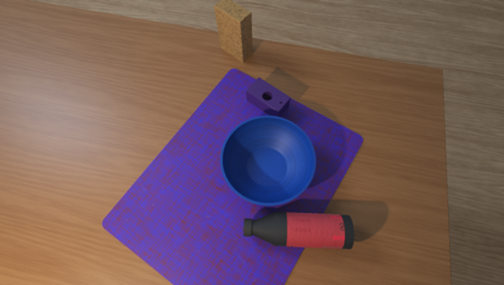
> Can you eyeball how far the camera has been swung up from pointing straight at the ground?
Approximately 23 degrees.
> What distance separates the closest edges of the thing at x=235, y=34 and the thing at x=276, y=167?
Approximately 0.175 m.
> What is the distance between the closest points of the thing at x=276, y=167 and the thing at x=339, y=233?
Approximately 0.013 m.
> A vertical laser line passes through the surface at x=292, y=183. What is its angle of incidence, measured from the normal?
Approximately 41 degrees.
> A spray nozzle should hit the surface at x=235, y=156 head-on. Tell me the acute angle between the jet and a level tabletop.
Approximately 46 degrees.
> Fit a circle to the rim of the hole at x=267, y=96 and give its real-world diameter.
Approximately 0.021 m.
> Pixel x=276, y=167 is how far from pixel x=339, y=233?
Approximately 0.165 m.
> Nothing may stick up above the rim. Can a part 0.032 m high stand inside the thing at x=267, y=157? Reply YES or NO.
YES.
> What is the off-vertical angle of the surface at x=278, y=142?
Approximately 52 degrees.
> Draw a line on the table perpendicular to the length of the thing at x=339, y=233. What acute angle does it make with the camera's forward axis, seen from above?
Approximately 3 degrees.
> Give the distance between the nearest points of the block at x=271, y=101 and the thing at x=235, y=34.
Approximately 0.077 m.
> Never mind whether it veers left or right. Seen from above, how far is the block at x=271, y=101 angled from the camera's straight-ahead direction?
Approximately 49 degrees.
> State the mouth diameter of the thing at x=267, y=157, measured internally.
Approximately 0.162 m.
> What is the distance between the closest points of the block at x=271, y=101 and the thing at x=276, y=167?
Approximately 0.024 m.
